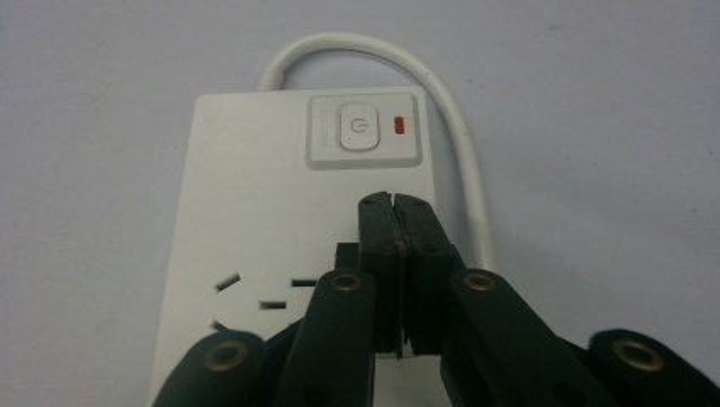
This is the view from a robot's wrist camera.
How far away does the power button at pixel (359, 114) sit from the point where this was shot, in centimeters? approx. 12.9 centimeters
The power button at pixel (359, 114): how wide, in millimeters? approx. 13 millimeters
